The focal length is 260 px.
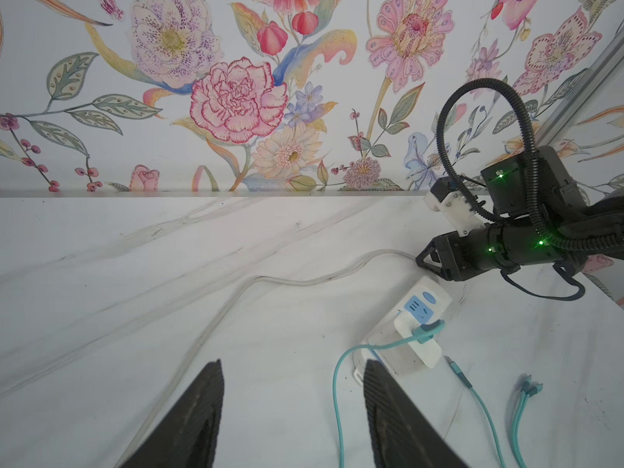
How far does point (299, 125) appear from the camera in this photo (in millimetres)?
484

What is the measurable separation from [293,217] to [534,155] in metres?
0.343

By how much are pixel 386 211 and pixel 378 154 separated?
0.121m

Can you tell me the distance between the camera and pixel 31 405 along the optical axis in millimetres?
234

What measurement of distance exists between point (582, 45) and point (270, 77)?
64.5cm

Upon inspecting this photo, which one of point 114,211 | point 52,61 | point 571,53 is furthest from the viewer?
point 571,53

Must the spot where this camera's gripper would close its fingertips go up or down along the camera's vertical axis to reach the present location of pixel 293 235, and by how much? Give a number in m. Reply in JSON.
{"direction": "up", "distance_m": 0.046}

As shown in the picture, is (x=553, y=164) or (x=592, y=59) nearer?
(x=553, y=164)

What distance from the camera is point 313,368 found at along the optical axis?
325 mm

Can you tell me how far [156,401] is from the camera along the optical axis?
26.2cm

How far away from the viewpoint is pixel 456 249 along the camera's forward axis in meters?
0.389

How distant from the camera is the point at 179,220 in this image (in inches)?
16.69

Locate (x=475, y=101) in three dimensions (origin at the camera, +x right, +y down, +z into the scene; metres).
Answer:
(0.347, -0.265, 0.577)

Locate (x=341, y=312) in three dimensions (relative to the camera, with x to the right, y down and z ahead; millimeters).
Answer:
(41, 106, 387)

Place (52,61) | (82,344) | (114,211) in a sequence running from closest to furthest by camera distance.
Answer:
(82,344) < (52,61) < (114,211)

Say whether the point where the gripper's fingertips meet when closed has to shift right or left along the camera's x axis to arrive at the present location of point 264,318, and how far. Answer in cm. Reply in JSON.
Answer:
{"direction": "left", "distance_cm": 5.8}

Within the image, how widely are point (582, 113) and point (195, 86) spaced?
0.849 m

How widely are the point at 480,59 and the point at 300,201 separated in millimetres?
423

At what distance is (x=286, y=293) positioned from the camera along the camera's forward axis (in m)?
0.385

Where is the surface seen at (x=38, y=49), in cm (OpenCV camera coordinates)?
(-34.6, -21.9, 30.4)

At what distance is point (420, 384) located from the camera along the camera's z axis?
34.6 centimetres

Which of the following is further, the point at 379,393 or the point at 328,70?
the point at 328,70

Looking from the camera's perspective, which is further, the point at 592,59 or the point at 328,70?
the point at 592,59

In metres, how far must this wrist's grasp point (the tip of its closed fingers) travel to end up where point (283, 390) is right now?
0.237

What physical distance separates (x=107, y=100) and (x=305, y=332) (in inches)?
16.65

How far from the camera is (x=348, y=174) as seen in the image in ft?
1.973

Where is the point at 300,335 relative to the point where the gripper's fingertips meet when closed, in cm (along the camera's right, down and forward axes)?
(-1.1, 7.6, 25.2)
